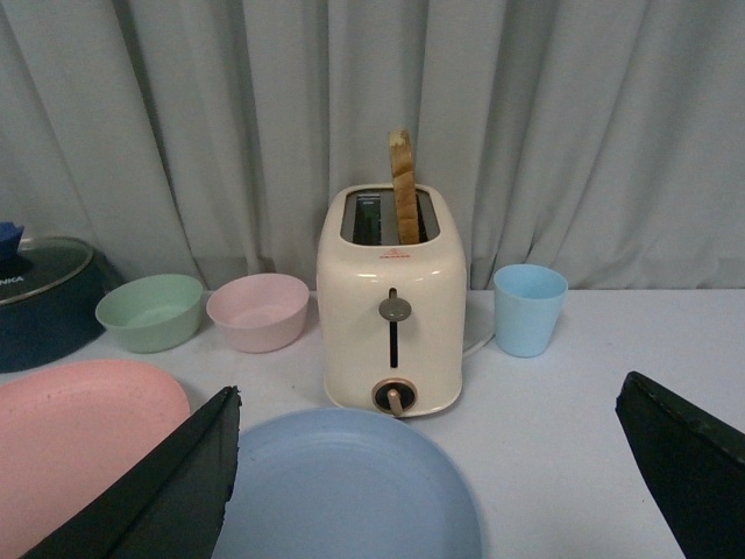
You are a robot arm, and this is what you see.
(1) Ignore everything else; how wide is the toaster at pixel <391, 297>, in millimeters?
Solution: 120mm
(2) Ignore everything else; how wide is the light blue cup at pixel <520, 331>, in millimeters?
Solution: 65mm
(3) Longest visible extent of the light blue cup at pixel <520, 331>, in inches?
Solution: 4.0in
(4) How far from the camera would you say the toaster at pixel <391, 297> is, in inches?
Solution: 13.8in
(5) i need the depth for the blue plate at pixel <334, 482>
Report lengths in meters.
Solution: 0.372m
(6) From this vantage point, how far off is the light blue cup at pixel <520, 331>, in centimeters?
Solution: 48.6cm
